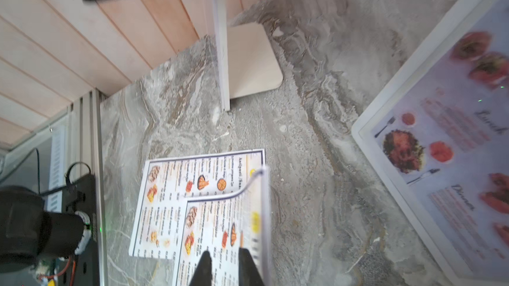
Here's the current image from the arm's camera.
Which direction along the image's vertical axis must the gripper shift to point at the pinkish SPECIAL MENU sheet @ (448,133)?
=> Up
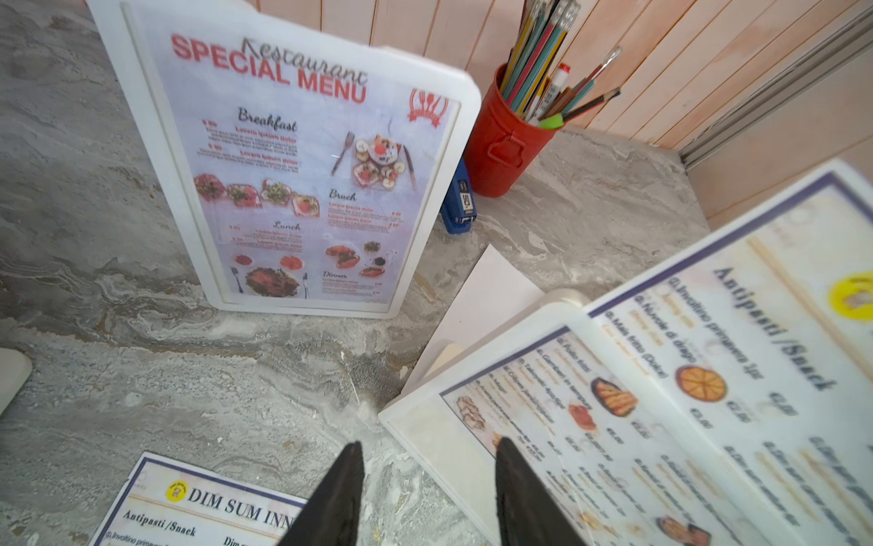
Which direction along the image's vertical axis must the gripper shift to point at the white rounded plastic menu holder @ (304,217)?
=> Up
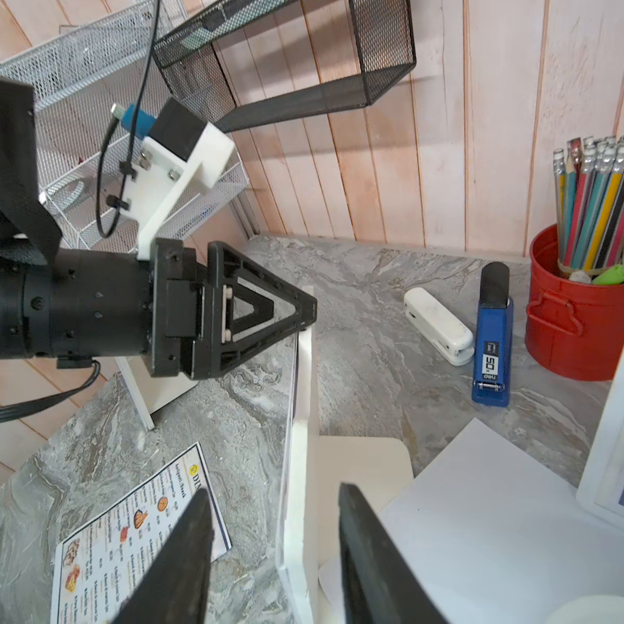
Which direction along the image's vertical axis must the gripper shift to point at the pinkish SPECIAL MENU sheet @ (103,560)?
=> Down
